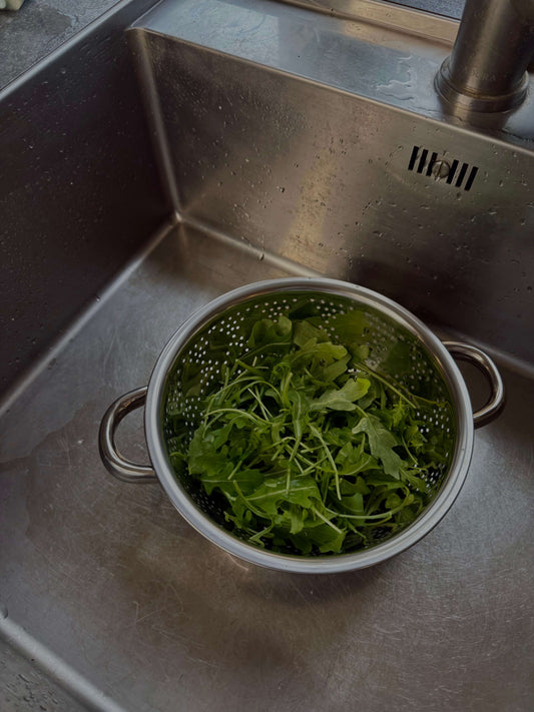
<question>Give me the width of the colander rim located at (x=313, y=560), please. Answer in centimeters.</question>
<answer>22 centimeters</answer>
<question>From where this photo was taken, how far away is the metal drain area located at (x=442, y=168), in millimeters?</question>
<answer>646 millimeters</answer>
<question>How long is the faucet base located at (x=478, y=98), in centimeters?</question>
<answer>6 centimeters</answer>
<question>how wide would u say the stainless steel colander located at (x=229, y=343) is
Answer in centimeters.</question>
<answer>29 centimeters</answer>
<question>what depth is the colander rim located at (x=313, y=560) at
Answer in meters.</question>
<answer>0.54 meters</answer>
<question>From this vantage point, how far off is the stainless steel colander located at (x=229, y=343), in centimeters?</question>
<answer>67 centimeters</answer>
